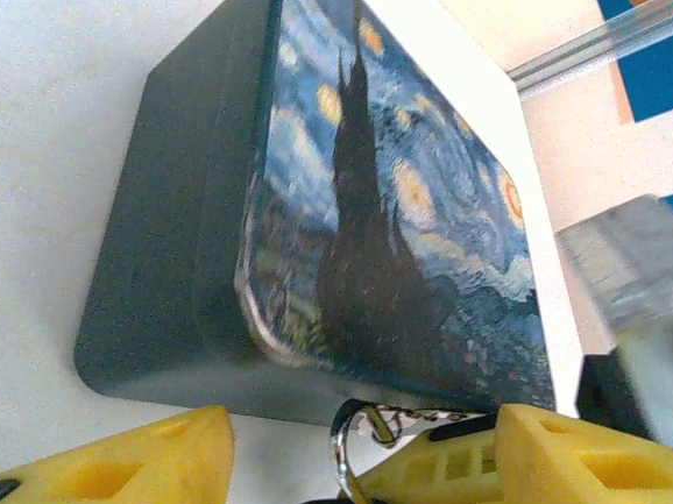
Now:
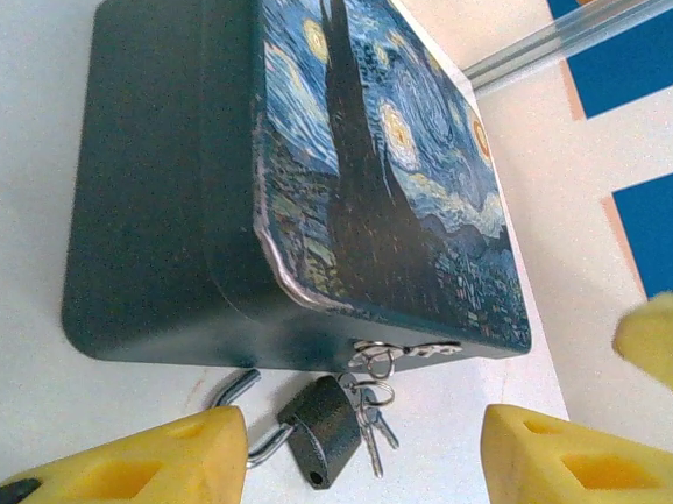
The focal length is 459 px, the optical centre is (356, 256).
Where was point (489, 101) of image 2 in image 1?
[535, 103]
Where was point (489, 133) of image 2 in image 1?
[532, 135]
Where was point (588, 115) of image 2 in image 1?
[637, 119]
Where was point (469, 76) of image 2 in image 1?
[514, 77]
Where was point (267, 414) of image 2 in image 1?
hidden
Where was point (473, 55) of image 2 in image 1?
[519, 55]
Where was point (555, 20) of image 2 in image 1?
[607, 21]
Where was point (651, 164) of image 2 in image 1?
out of view
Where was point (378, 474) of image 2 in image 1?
hidden
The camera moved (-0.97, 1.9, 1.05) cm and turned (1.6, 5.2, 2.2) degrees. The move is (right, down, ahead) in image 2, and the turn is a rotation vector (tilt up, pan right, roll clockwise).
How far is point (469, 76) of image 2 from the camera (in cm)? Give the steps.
In image 1: (514, 77)
Lens distortion: small
With the camera's turn undone = (514, 77) rotated by (-1.6, -5.2, -2.2) degrees = (461, 91)
Shift in y = 91 - 76 = 15 px
Pixels from centre = 91 - 256 = -165 px
Depth = (focal length * move down - pixels from centre * move ahead) / shift = (459 * 1.9 - (-165) * 1.05) / 15 = (872.1 - (-173.25)) / 15 = 1045.35 / 15 = 69.7 cm
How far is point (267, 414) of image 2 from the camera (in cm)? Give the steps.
In image 1: hidden, so can't triangulate
Depth by eye: about 16.4 cm
